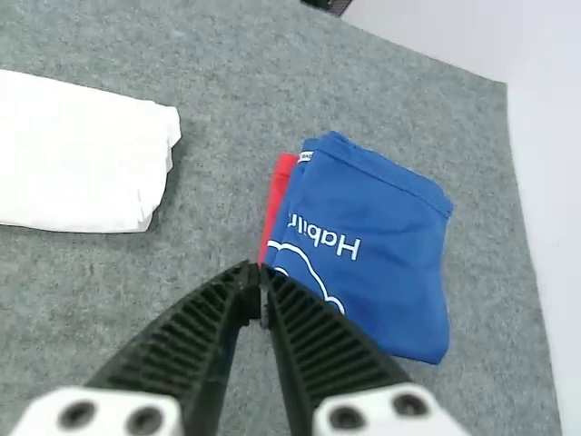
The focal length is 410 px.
(1) Give an estimate of the distance between the folded blue cloth shirt located at (381, 246) and the red cloth shirt located at (280, 194).
Solution: 4.2 in.
(2) Give an estimate of the distance between the grey felt desk located at (228, 74) and the surface at (112, 373).
Solution: 15.9 in.
(3) Give an estimate of the distance between the surface at (296, 34) and the surface at (137, 255).
Solution: 13.0 in.
(4) Give an estimate of the distance between the surface at (199, 246) and the surface at (237, 45).
Solution: 9.4 in.
